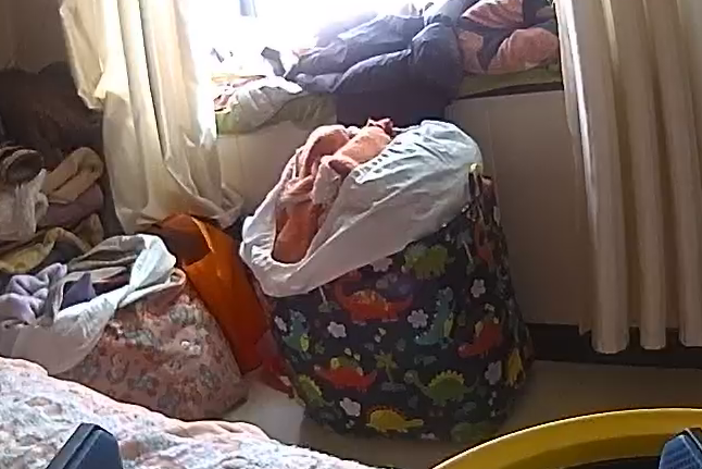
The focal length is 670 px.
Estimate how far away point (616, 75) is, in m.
1.151
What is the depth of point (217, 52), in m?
1.957
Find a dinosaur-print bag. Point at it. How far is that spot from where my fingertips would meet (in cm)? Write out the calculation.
Where the fingertips would meet: pixel (396, 434), depth ≈ 12.9 cm
Dinosaur-print bag: pixel (416, 343), depth ≈ 120.5 cm
Forward = object depth - fingertip depth = 120.5 - 12.9 = 107.6 cm
Right of the fingertips ≈ 4.5 cm
Down from the fingertips ≈ 13.2 cm
Distance = √(forward² + right² + down²) = √(107.6² + 4.5² + 13.2²) = 108.5 cm
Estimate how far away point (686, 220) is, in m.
1.173
